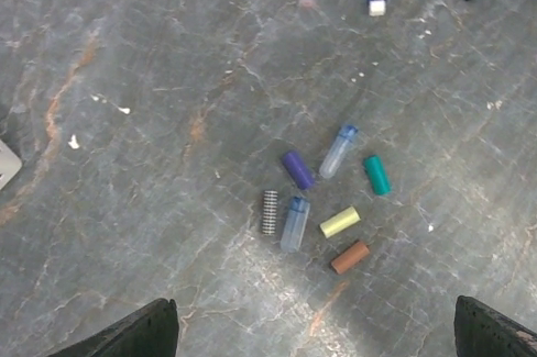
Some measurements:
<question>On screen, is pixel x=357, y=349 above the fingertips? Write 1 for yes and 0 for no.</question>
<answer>0</answer>
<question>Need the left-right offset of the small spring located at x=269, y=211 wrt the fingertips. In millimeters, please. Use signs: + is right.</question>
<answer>-37</answer>
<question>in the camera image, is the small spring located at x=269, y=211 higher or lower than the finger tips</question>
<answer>higher</answer>
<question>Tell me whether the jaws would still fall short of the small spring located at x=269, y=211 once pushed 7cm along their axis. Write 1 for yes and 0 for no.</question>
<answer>1</answer>
